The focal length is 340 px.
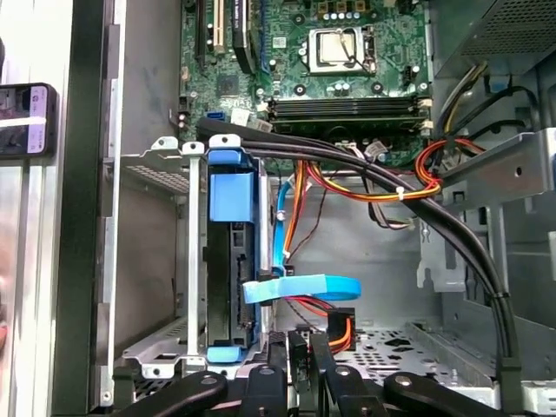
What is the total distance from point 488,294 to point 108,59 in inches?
9.89

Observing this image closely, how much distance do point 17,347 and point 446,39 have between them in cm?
51.4

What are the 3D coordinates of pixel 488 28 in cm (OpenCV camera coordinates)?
(16.1, -14.2, 26.1)

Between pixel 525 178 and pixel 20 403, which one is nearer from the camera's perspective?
pixel 525 178

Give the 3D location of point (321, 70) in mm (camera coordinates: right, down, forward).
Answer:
(42, -137, 331)

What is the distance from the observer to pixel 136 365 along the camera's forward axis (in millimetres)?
178

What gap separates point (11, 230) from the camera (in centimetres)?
35.9

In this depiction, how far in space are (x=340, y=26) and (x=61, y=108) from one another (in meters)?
0.308

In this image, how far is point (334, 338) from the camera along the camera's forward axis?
0.185 m

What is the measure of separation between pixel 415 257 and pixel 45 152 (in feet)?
1.272

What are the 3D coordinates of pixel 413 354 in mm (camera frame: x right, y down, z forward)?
(96, 102, 244)

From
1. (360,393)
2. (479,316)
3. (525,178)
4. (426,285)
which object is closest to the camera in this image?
(360,393)

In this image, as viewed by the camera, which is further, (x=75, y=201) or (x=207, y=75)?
(x=207, y=75)

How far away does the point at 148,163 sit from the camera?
21.2cm

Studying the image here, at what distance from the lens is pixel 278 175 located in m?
0.336

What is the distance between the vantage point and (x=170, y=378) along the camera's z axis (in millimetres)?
179

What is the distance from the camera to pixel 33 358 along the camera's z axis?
1.130 feet

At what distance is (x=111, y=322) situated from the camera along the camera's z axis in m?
0.173

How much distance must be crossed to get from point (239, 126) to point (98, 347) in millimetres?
173

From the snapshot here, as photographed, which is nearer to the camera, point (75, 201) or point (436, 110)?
point (75, 201)

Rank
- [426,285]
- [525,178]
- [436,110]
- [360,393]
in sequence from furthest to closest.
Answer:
[436,110], [426,285], [525,178], [360,393]

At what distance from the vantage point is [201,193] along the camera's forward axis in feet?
0.643

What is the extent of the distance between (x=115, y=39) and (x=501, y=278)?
268mm
